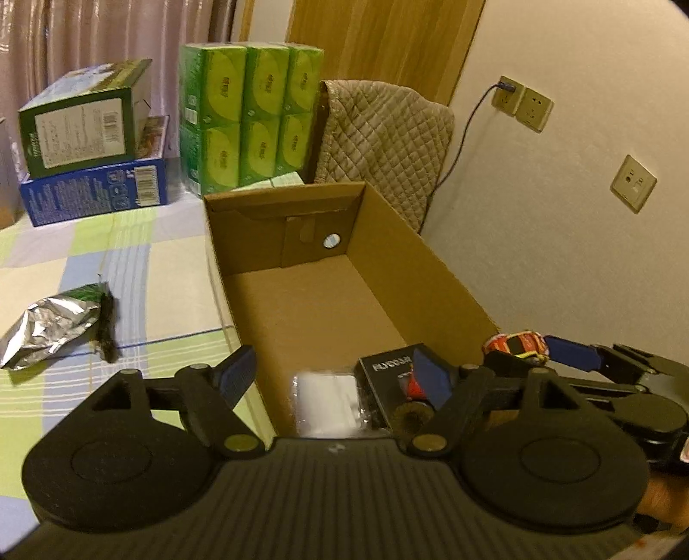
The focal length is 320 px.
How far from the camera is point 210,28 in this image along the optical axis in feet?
3.148

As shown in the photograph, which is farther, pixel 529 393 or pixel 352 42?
pixel 352 42

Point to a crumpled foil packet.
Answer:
(52, 325)

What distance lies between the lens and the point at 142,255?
1.331ft

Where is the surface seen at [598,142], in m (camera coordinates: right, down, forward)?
(0.546, -0.274, 0.463)

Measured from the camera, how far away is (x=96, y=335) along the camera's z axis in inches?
11.28

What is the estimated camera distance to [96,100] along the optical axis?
31.0 cm

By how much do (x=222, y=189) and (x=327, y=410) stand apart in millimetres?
439

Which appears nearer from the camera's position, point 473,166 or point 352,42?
point 352,42

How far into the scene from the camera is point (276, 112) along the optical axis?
51.7cm

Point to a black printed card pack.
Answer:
[390,366]

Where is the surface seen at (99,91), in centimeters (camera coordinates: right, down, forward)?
(-33.4, -25.6, 30.6)

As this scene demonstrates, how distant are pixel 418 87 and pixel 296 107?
1.287ft

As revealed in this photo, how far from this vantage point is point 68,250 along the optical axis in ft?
1.219

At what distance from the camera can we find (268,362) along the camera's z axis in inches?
13.52

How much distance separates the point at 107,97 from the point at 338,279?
1.436 ft

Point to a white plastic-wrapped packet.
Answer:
[327, 401]

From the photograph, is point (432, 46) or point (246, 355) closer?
point (246, 355)

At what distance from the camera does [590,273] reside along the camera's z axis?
54.8 centimetres

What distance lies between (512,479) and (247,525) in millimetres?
48

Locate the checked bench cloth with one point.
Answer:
(164, 263)
